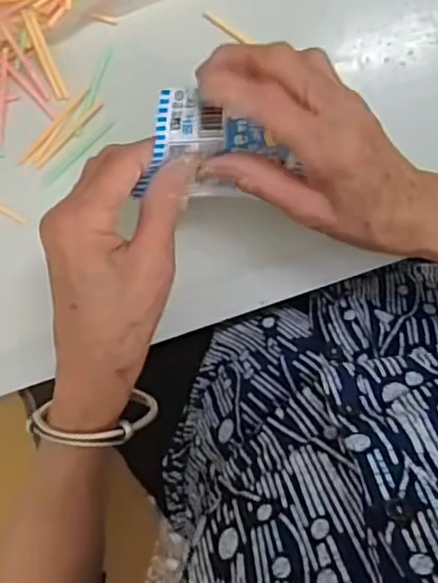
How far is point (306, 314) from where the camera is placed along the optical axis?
467 mm

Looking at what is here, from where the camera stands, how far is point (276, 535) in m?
0.318

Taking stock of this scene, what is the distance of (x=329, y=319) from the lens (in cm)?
44.4

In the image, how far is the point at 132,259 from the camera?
28.3 cm

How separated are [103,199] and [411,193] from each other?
6.08 inches

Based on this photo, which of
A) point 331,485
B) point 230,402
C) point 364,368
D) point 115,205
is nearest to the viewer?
point 115,205

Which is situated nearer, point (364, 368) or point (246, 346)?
point (364, 368)

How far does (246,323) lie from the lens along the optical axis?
1.632 feet

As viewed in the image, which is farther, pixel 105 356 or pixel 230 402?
pixel 230 402

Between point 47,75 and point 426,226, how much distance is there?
25.8 centimetres

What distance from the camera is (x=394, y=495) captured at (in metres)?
0.289

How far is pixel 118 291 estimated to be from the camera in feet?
0.912

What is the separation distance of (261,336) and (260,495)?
15.0 cm

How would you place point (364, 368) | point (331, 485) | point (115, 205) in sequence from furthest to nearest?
point (364, 368) > point (331, 485) > point (115, 205)

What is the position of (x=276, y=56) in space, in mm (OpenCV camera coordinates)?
(28, -112, 278)

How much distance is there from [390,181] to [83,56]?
22.2 centimetres

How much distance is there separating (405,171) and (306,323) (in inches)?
6.86

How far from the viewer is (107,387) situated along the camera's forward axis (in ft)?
0.943

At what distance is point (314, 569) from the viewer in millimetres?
292

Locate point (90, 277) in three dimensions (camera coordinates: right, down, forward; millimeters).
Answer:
(-57, -8, 274)

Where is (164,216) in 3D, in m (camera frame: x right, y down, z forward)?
(-0.026, -0.037, 0.291)

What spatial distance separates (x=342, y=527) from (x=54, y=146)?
27.8 cm
